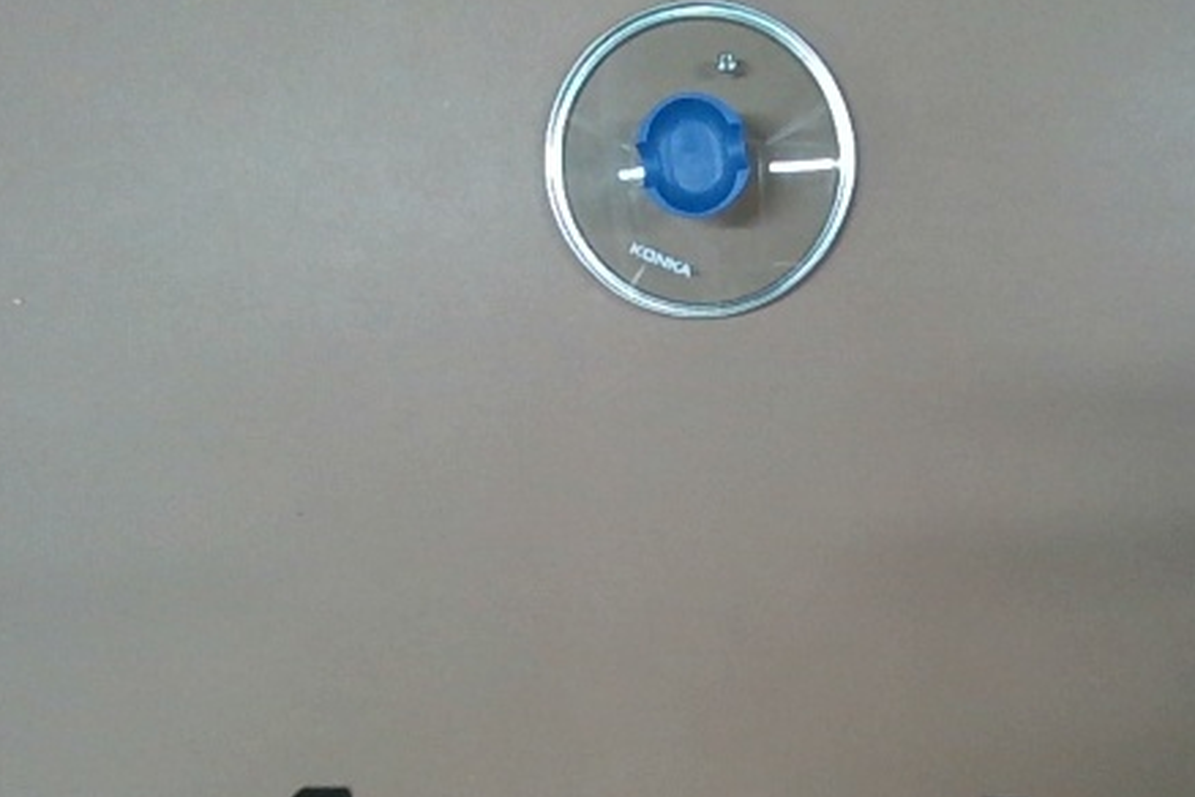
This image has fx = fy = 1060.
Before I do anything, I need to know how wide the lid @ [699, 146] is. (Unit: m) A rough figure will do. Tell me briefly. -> It measures about 0.17 m.
